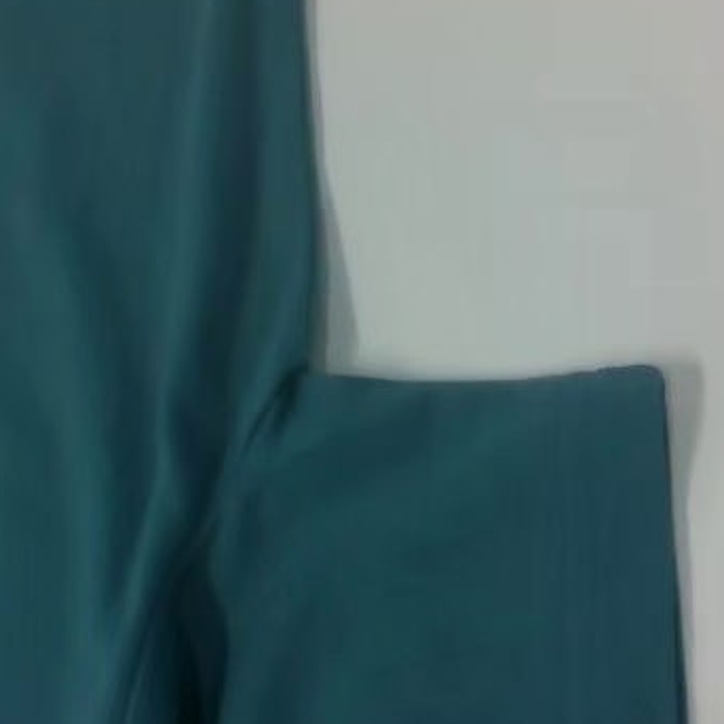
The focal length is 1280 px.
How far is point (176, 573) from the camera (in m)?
0.287
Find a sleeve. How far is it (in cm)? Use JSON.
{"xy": [431, 598], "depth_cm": 26.1}
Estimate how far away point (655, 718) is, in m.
0.231
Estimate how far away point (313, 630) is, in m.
0.271
